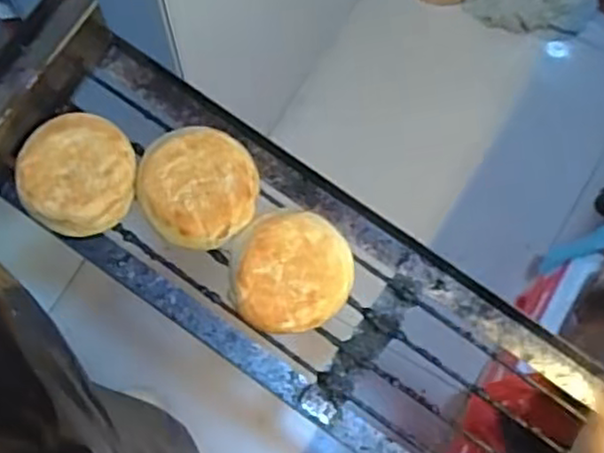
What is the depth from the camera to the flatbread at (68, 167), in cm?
57.2
